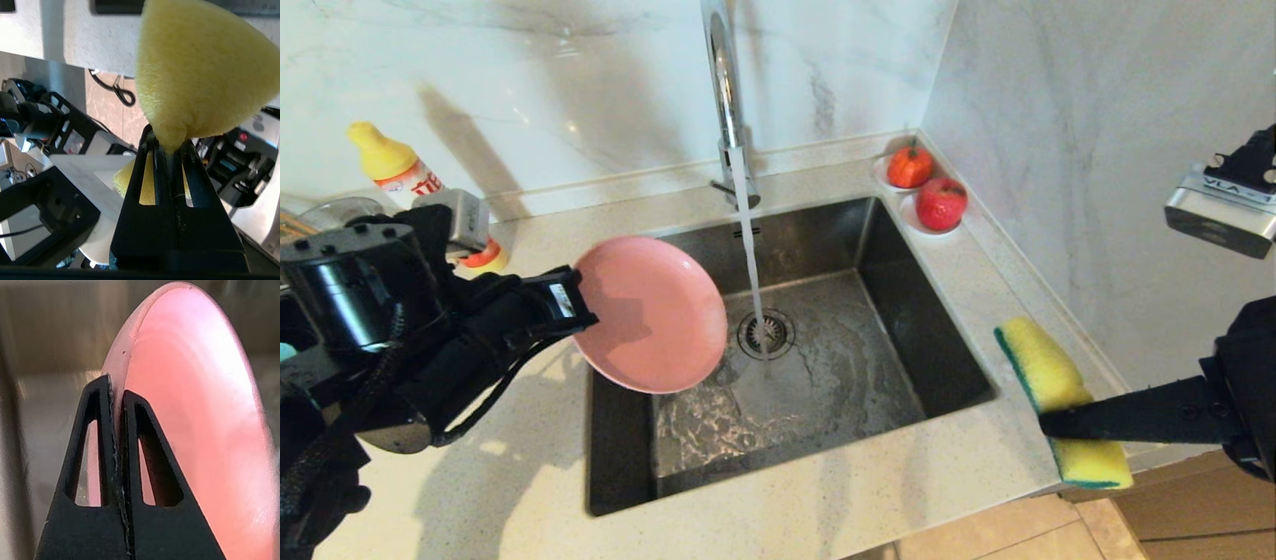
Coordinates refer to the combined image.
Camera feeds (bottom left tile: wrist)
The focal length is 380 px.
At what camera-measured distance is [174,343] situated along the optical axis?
7.41 inches

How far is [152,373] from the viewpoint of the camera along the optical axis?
0.585 ft

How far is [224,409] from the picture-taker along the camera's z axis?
211 millimetres

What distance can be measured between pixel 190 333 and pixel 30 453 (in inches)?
13.05

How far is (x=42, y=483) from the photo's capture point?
463 mm

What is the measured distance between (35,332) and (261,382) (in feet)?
1.197

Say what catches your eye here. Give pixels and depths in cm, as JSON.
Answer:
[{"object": "plate", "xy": [204, 441], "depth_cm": 20.1}]

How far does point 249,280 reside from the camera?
431 millimetres

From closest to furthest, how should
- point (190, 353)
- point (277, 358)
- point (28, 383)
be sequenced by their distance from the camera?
point (190, 353)
point (28, 383)
point (277, 358)

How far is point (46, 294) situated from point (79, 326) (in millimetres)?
64

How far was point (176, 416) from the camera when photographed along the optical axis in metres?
0.190

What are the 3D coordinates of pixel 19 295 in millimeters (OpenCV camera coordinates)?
(-111, -115, 336)

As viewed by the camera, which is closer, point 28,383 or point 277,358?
point 28,383

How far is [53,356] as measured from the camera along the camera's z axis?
0.440 m

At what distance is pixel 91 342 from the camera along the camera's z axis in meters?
0.441

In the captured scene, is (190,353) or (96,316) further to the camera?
(96,316)

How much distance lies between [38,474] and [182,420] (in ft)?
1.042

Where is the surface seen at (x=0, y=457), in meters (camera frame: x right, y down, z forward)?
(-0.096, 0.026, 0.250)
